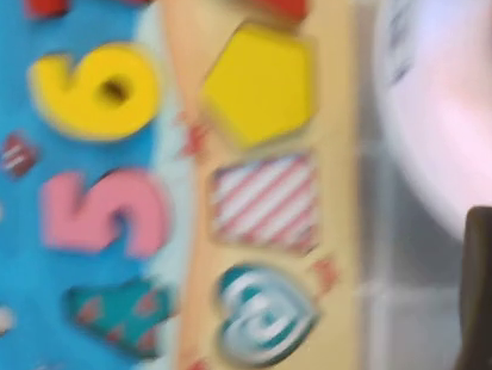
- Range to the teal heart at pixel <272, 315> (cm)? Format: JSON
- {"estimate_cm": 24.6}
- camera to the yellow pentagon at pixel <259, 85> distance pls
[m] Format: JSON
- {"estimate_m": 0.224}
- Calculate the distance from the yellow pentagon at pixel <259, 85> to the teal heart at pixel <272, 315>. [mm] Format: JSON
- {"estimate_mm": 80}
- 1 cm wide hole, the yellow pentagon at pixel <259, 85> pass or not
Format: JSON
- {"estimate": false}
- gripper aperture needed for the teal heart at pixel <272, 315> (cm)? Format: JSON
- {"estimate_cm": 3.0}
